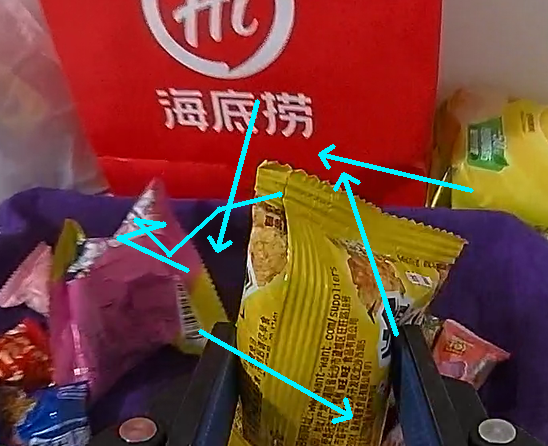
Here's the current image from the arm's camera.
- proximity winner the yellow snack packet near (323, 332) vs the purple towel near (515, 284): the yellow snack packet
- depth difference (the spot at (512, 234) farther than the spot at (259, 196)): 6 inches
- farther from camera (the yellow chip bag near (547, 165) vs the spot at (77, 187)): the spot at (77, 187)
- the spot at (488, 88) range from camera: 13 inches
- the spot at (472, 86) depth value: 14 inches
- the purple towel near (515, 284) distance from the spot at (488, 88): 7 inches
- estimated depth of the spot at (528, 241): 10 inches
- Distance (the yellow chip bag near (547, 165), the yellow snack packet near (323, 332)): 10 inches
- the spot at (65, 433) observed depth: 8 inches
